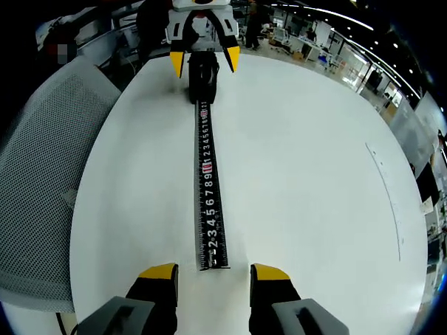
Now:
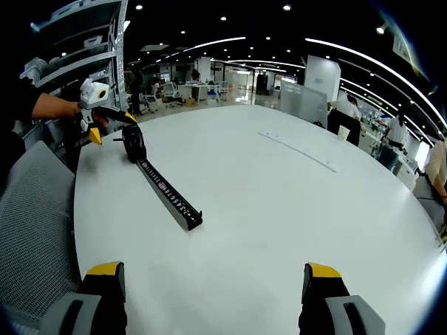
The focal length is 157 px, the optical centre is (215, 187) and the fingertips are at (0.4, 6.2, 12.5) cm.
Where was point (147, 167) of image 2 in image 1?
[204, 117]
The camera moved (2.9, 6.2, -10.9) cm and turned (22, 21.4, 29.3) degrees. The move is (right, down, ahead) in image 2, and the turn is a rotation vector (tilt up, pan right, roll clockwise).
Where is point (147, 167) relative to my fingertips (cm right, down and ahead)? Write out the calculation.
Same point in image 1: (204, 117)
Lens distortion: small
Without the rotation = (204, 117) rotated by (-22, -21.4, -29.3) degrees = (125, 205)
Disparity in y = 205 - 167 = 38 px
Pixels from centre = 205 - 187 = 18 px
Depth = (focal length * move down - pixels from centre * move ahead) / disparity = (157 * 6.2 - 18 * (-10.9)) / 38 = (973.4 - (-196.2)) / 38 = 1169.6 / 38 = 30.8 cm
Right of the camera ≈ -14.4 cm
Down from the camera ≈ -4.1 cm
Offset = (right, down, depth) - fingertips = (-14.4, -4.1, 30.8) - (0.4, 6.2, 12.5) = (-14.8, -10.3, 18.3) cm
Between the fingers? no
